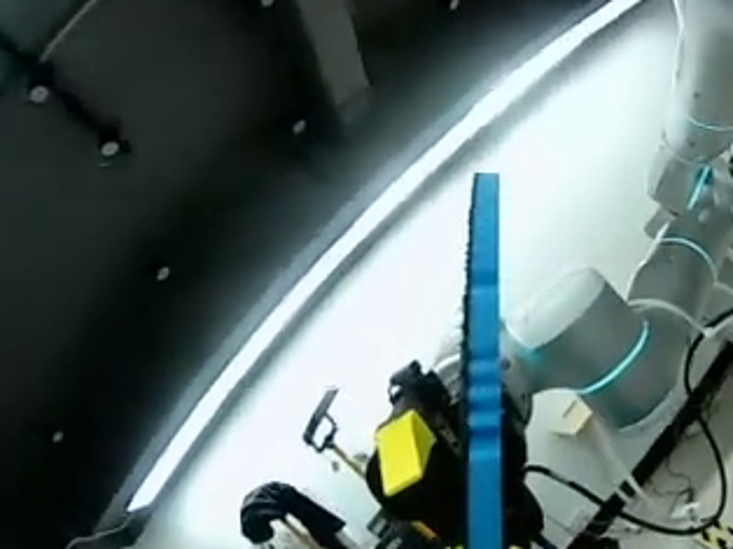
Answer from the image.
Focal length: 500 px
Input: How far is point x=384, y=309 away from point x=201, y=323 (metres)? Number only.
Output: 1.30
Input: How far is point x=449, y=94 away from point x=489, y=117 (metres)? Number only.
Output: 0.39
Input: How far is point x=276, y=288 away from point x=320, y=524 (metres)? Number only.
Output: 1.43
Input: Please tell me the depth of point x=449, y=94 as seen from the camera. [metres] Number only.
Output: 3.54
